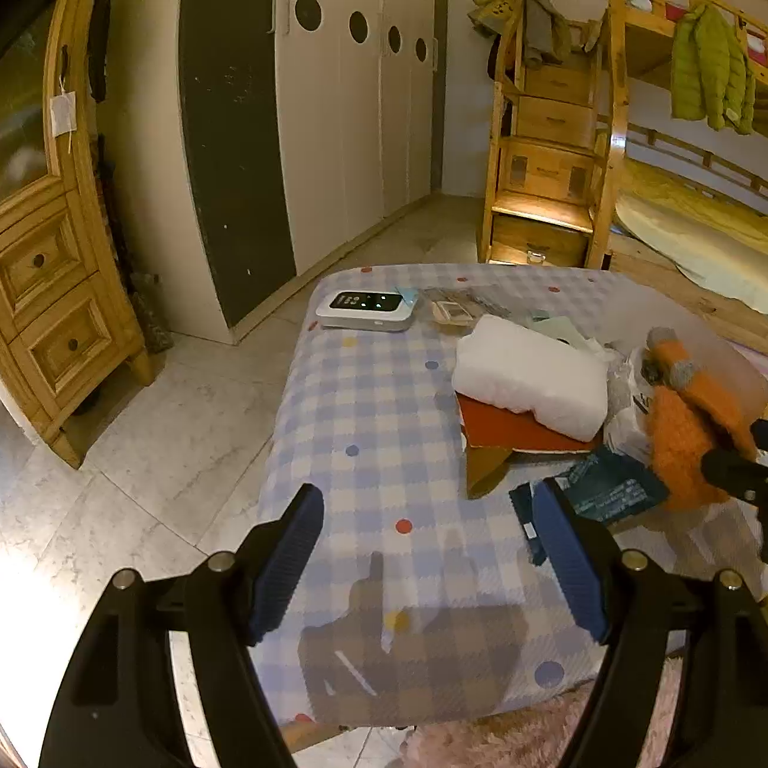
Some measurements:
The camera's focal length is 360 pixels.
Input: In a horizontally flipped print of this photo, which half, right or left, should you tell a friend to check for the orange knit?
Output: Left.
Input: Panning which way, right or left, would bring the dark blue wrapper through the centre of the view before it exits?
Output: Right.
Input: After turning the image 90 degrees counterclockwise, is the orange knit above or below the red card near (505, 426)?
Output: Above.
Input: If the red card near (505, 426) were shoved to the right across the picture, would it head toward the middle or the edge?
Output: The edge.
